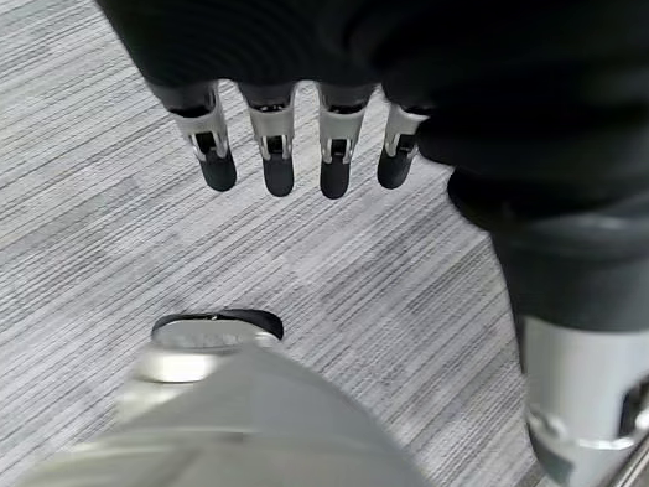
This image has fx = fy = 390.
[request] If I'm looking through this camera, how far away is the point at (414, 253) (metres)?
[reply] around 0.657 m
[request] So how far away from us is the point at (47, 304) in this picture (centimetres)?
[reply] around 51.8 cm
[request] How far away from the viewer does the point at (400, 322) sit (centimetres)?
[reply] around 62.6 cm
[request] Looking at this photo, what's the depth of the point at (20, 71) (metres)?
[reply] around 0.576 m
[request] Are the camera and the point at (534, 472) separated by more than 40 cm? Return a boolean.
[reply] true
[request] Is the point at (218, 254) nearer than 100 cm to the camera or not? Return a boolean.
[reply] true
